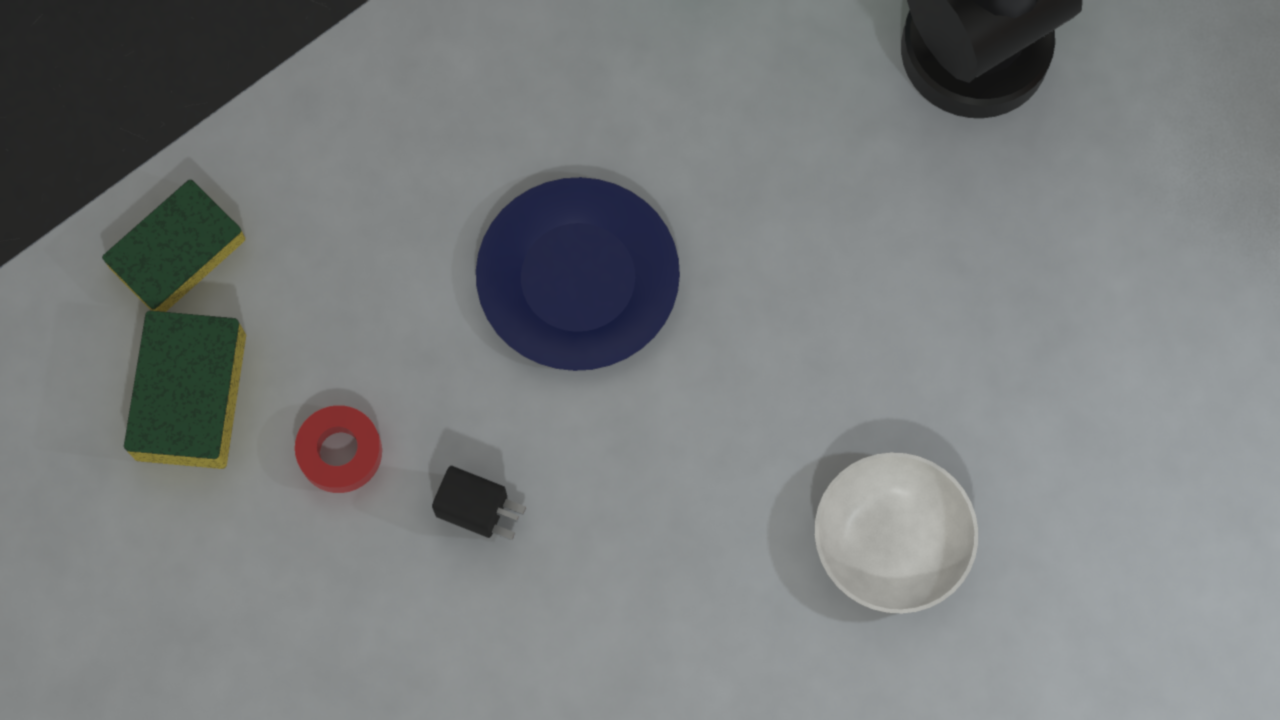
Distance, the spot at pixel (399,501) to the sponge at (174,247)? Round it. -> approximately 0.3m
From the camera, how far is the sponge at (174,247)? Round it. -> approximately 1.7m
Report the depth value at the plate at (577,274). Round it. -> approximately 1.7m
Next, the distance between the plate at (577,274) and the spot at pixel (902,42). Round it. -> approximately 0.3m
what is distance of the spot at pixel (174,593) to the camera
Round it. -> approximately 1.7m
I want to know how far the spot at pixel (617,281) is from the camera. Round it. -> approximately 1.7m
Work out how far the spot at pixel (617,281) is from the spot at pixel (931,59). Round it. -> approximately 0.3m
Work out how far the spot at pixel (165,403) is from the camera's viewpoint. Round it. -> approximately 1.7m
